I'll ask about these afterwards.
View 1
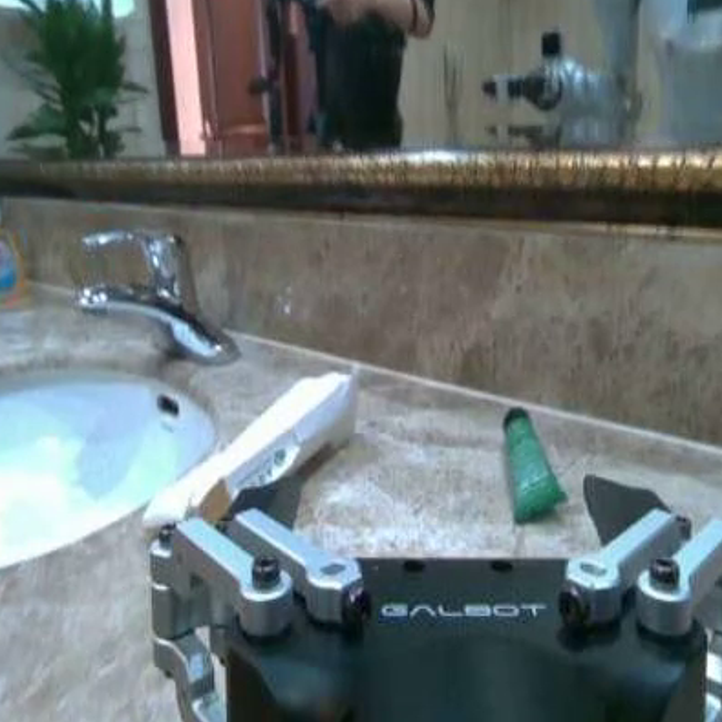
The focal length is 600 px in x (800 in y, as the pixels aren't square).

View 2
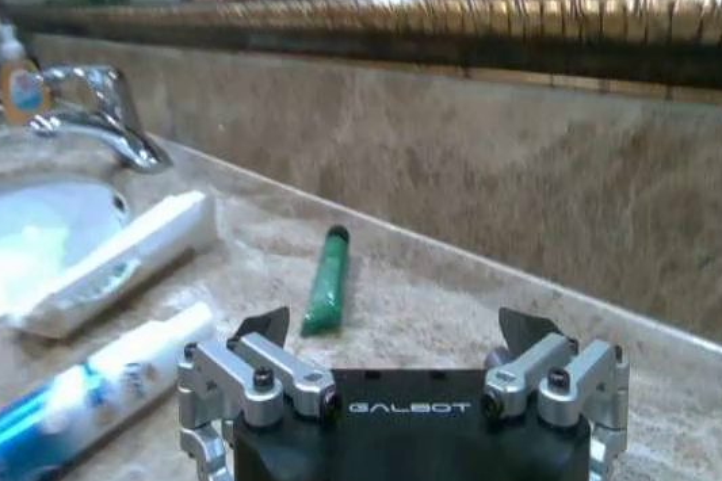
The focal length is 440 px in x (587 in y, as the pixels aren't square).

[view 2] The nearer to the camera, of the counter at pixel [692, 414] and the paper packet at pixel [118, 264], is the counter.
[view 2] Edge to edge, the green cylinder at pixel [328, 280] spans 29 mm.
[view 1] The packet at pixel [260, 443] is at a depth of 426 mm.
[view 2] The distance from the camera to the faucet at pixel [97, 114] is 669 mm.
